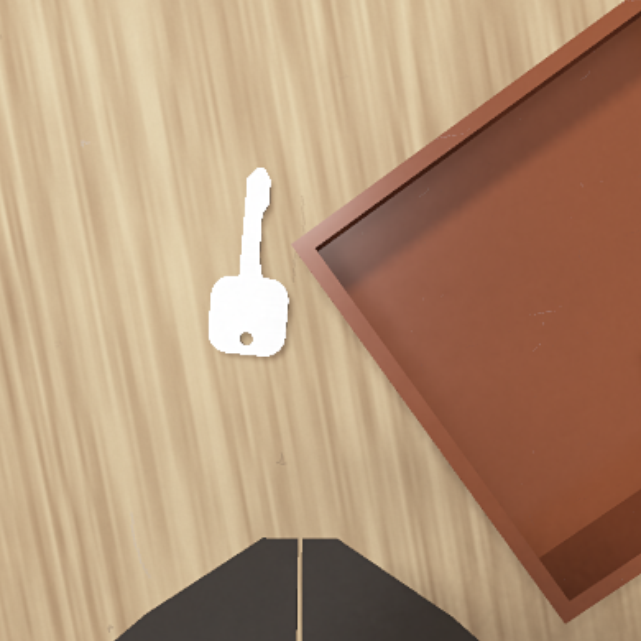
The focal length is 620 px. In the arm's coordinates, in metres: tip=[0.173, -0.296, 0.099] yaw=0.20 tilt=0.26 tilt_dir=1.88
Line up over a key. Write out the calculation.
Key: at (250, 290)
Spot straight below the gripper: (308, 452)
Error right in the picture ≈ -0.017 m
Error up in the picture ≈ 0.046 m
Picture right, in the arm's axes = (cos(yaw), sin(yaw)) = (cos(0.20), sin(0.20)) = (0.980, 0.199)
Picture up, in the arm's axes = (-sin(yaw), cos(yaw)) = (-0.199, 0.980)
Move = error right · picture right + error up · picture up = -0.017 · (0.980, 0.199) + 0.046 · (-0.199, 0.980) = (-0.026, 0.042) m
New position = tip + move = (0.173, -0.296) + (-0.026, 0.042) = (0.147, -0.254) m
Distance to move = √((-0.026)² + 0.042²) = 0.049 m
Lined up before moving (within 0.02 m)? 0.049 ≥ 0.02, so no
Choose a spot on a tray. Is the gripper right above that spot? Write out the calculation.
Tray: at (610, 270)
Spot straight below the gripper: (308, 452)
Error right in the picture ≈ 0.082 m
Error up in the picture ≈ 0.053 m
Picture right, in the arm's axes = (cos(yaw), sin(yaw)) = (cos(0.20), sin(0.20)) = (0.980, 0.199)
Picture up, in the arm's axes = (-sin(yaw), cos(yaw)) = (-0.199, 0.980)
Move = error right · picture right + error up · picture up = 0.082 · (0.980, 0.199) + 0.053 · (-0.199, 0.980) = (0.070, 0.068) m
New position = tip + move = (0.173, -0.296) + (0.070, 0.068) = (0.243, -0.228) m
Distance to move = √(0.070² + 0.068²) = 0.098 m
Lined up (within 0.02 m)? 0.098 ≥ 0.02, so no
